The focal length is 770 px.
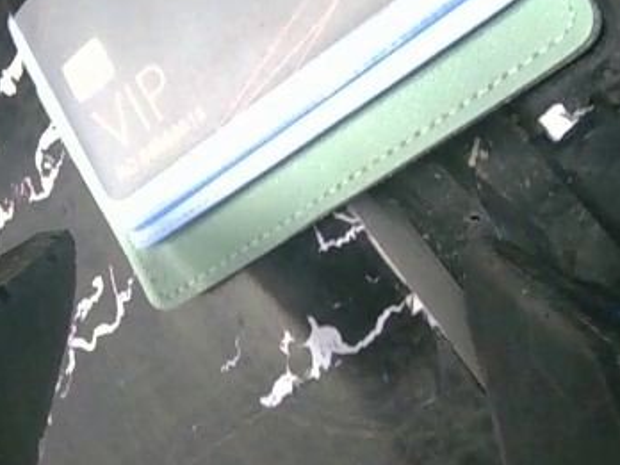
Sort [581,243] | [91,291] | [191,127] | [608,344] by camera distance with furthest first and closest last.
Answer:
[91,291] → [191,127] → [581,243] → [608,344]

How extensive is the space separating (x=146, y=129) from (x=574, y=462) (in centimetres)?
10.3

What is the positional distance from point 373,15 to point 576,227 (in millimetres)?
49

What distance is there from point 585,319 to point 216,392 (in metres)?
0.093

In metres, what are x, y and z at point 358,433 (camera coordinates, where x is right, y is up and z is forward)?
(0.009, -0.039, 0.157)

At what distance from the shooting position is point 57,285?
136mm

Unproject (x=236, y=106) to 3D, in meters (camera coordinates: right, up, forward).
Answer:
(-0.014, 0.025, 0.148)

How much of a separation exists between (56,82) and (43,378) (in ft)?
0.228

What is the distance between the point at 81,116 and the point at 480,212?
8.8 cm

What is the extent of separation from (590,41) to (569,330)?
0.048 m

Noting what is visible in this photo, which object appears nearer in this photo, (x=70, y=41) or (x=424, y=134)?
(x=424, y=134)

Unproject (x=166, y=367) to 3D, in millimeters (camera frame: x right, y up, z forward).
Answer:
(-33, -31, 178)

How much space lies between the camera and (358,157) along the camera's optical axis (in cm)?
13.9

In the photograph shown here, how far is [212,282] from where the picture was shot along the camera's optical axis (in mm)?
163

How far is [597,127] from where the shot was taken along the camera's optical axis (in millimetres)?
124

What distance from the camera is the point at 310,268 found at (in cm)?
15.3

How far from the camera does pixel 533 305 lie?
11.1 cm

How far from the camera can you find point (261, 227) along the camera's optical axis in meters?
0.154

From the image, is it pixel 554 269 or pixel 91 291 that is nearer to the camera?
pixel 554 269

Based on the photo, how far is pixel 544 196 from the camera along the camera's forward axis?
0.132 metres

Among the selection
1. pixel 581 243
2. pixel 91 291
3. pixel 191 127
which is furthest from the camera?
pixel 91 291

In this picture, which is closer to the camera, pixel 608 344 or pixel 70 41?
pixel 608 344

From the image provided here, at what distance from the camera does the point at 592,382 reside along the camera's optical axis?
0.092 meters
